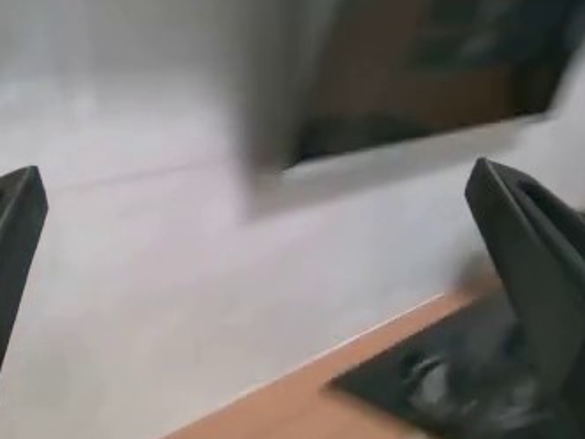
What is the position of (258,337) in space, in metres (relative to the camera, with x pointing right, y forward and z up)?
(-0.064, 1.042, -0.212)

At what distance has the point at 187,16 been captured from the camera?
81.3cm

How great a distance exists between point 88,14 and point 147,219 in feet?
0.96

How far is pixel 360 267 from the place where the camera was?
1.24 metres

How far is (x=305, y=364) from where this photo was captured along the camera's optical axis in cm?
115.0

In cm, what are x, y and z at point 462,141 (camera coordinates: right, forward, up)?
(38.9, 138.8, 18.1)

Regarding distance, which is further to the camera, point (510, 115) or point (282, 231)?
point (510, 115)

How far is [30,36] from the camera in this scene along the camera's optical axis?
2.158ft

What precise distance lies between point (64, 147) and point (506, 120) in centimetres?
92.9

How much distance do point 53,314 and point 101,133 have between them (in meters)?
0.25

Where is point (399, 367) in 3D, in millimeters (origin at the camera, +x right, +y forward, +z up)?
(192, 1094, -272)

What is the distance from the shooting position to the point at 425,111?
1.02 meters

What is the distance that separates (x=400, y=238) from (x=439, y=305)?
0.22 metres

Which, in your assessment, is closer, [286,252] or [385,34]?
[385,34]

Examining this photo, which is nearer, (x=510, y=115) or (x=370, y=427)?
(x=370, y=427)

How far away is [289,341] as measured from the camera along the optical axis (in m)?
1.11

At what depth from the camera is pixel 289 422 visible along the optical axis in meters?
0.93

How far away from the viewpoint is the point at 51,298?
2.425ft

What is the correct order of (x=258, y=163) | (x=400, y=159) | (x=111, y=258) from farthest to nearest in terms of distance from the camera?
(x=400, y=159)
(x=258, y=163)
(x=111, y=258)

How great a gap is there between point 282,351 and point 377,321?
0.988 feet

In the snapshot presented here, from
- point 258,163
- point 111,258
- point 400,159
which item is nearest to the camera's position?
point 111,258

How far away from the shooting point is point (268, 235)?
3.337 ft

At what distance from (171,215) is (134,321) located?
0.17 meters
